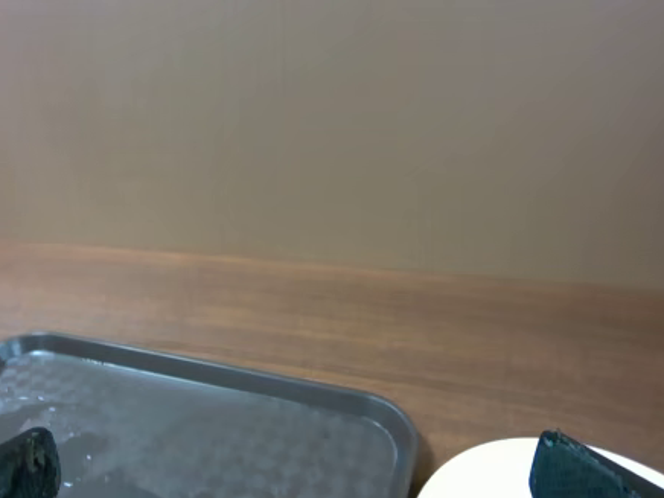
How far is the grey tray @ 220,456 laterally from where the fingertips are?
Left: 2.2 in.
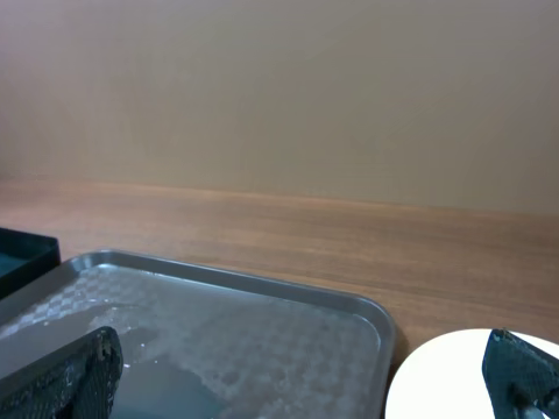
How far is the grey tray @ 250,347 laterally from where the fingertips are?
Left: 1.9 in.
